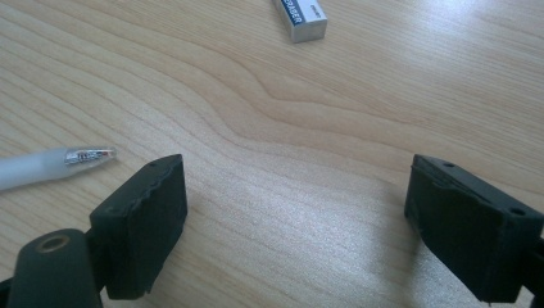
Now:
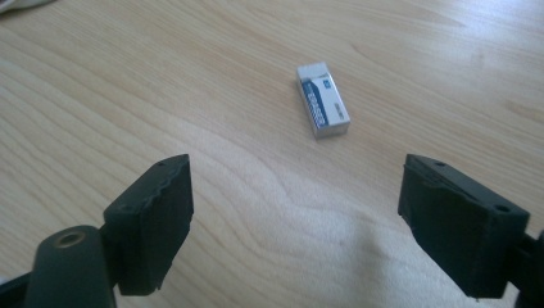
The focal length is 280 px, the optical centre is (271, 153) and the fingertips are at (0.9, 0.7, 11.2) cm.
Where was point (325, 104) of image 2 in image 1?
[302, 6]
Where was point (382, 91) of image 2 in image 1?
[358, 4]
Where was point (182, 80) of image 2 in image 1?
out of view
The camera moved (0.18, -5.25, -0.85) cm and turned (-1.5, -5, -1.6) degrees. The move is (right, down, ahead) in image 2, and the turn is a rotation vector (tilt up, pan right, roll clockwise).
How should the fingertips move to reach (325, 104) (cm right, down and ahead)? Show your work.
Match in image 1: (302, 6)
Lens distortion: small
Without the rotation = (302, 6) rotated by (1.5, 5, 1.6) degrees = (332, -4)
Parallax in y = -4 - 104 = -108 px
Pixels from centre = -4 - 153 = -157 px
Depth = (focal length * move down - pixels from centre * move ahead) / parallax = (280 * (-5.25) - (-157) * (-0.85)) / (-108) = (-1470 - 133.45) / (-108) = -1603.45 / (-108) = 14.8 cm
Right of the camera = (x - centre x) * depth / focal length = (325 - 271) * 14.8 / 280 = 2.9 cm
Down from the camera = (y - centre y) * depth / focal length = (104 - 153) * 14.8 / 280 = -2.6 cm
Offset = (right, down, depth) - fingertips = (2.9, -2.6, 14.8) - (0.9, 0.7, 11.2) = (2.0, -3.3, 3.6) cm
Between the fingers? no
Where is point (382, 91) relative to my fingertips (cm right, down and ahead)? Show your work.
Match in image 1: (358, 4)
Lens distortion: small
Without the rotation = (358, 4) rotated by (1.5, 5, 1.6) degrees = (392, -8)
Parallax in y = -8 - 91 = -99 px
Pixels from centre = -8 - 153 = -161 px
Depth = (focal length * move down - pixels from centre * move ahead) / parallax = (280 * (-5.25) - (-161) * (-0.85)) / (-99) = (-1470 - 136.85) / (-99) = -1606.85 / (-99) = 16.2 cm
Right of the camera = (x - centre x) * depth / focal length = (382 - 271) * 16.2 / 280 = 6.4 cm
Down from the camera = (y - centre y) * depth / focal length = (91 - 153) * 16.2 / 280 = -3.6 cm
Offset = (right, down, depth) - fingertips = (6.4, -3.6, 16.2) - (0.9, 0.7, 11.2) = (5.5, -4.3, 5.0) cm
Between the fingers? no
